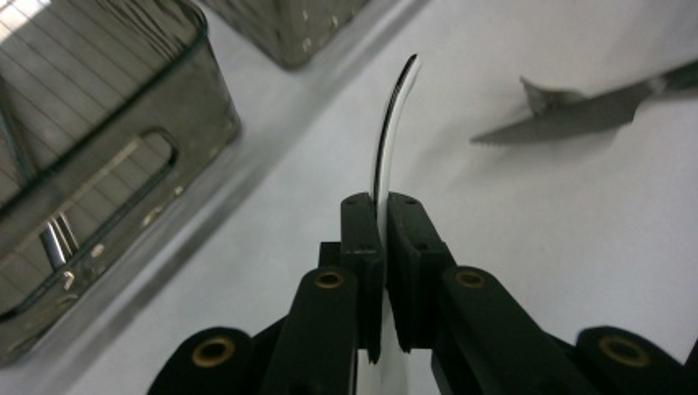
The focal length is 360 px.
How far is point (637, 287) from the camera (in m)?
0.182
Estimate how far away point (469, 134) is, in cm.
19.4
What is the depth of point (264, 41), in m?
0.181
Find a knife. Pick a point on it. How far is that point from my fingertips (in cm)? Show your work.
Where the fingertips would meet: at (379, 221), depth ≈ 11.4 cm
Knife: at (601, 112), depth ≈ 18.4 cm
Forward = object depth - fingertip depth = 18.4 - 11.4 = 7.0 cm
Right of the fingertips ≈ 12.1 cm
Down from the fingertips ≈ -5.2 cm
Straight-line distance = √(forward² + right² + down²) = √(7.0² + 12.1² + (-5.2)²) = 14.9 cm
